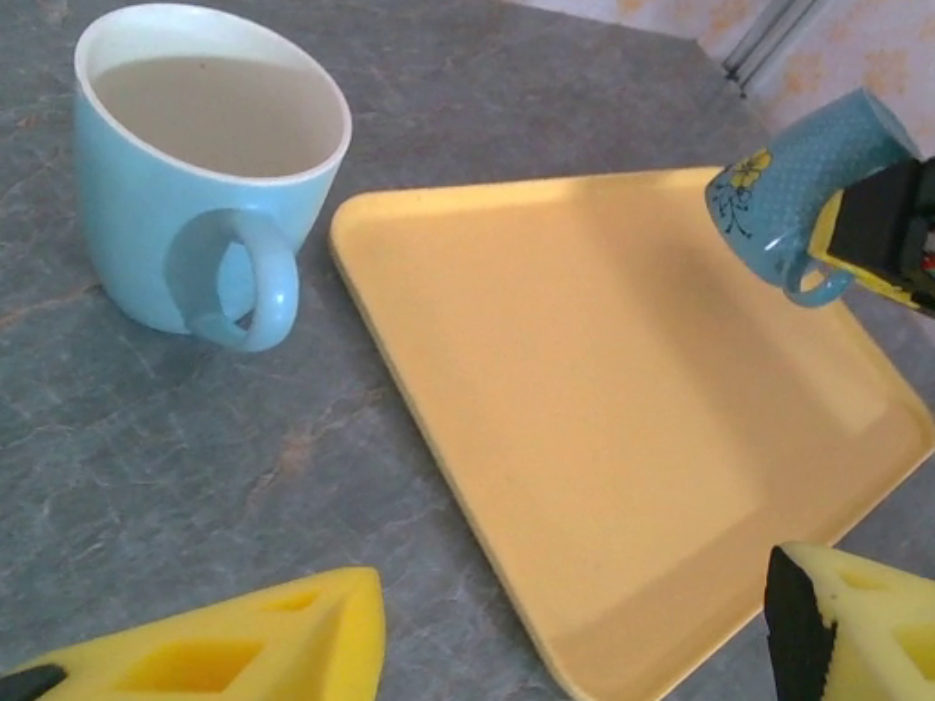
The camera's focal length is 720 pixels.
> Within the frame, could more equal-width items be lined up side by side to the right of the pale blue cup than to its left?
yes
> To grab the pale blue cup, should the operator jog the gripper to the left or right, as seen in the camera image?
left
